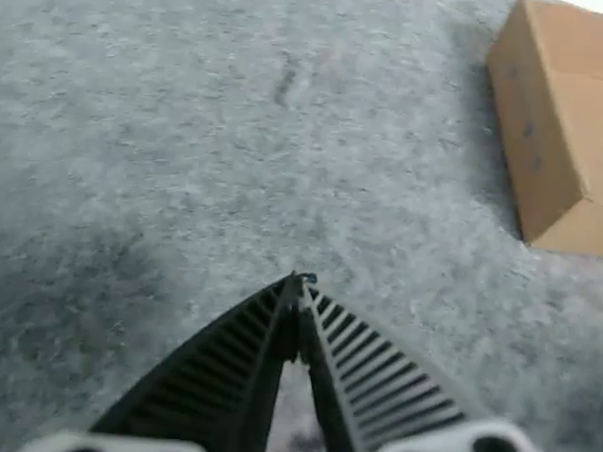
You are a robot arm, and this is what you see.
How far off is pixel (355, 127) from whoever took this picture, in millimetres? 299 mm.
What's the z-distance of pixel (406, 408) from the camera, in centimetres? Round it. 8 cm.
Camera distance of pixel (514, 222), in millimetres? 279 mm.
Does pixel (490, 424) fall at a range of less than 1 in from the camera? Nope.
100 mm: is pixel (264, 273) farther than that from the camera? Yep.
